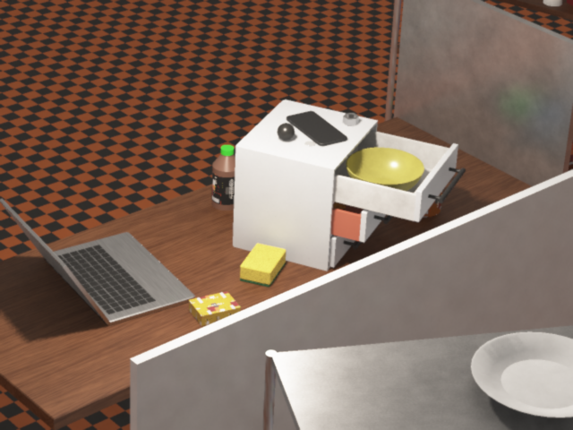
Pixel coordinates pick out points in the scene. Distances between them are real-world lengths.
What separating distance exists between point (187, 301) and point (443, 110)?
1026mm

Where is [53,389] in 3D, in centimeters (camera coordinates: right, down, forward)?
(-45.6, 34.0, 320.6)

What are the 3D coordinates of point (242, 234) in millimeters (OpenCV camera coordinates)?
(-100, 43, 3685)

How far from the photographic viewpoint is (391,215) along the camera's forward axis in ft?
11.537

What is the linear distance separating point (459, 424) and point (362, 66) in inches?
145.42

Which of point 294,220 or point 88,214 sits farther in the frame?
point 88,214

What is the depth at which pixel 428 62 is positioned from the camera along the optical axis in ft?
13.696

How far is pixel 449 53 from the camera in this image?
161.63 inches

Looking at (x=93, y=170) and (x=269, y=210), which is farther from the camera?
(x=93, y=170)

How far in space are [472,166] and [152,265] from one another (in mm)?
940

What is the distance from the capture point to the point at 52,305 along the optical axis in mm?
3464

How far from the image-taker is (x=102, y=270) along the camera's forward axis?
3.573 meters

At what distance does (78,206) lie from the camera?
5.065m

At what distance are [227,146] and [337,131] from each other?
298mm

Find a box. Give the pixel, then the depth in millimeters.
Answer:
(213,308), 3434 millimeters

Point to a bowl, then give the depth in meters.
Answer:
(385, 167), 3.665 meters

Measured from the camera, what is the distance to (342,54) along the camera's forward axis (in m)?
6.159

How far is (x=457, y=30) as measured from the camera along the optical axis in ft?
13.328

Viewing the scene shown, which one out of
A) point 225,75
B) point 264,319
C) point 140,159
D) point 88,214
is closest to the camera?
point 264,319
